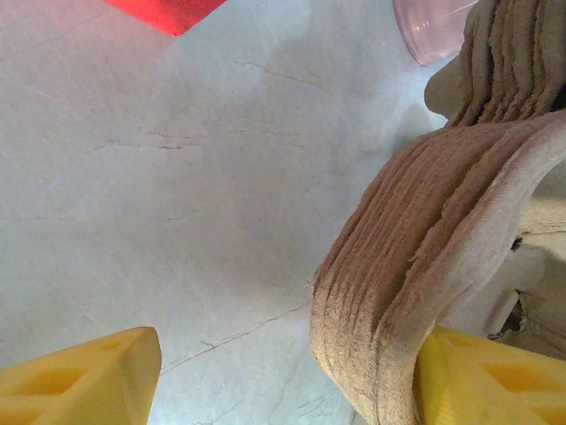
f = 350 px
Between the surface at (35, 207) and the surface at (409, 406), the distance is 11.3 centimeters.
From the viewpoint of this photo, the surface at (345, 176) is 21.3 centimeters away.
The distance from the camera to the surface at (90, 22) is 11.4 centimeters.
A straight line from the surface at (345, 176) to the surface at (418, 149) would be 11.4 centimeters long.
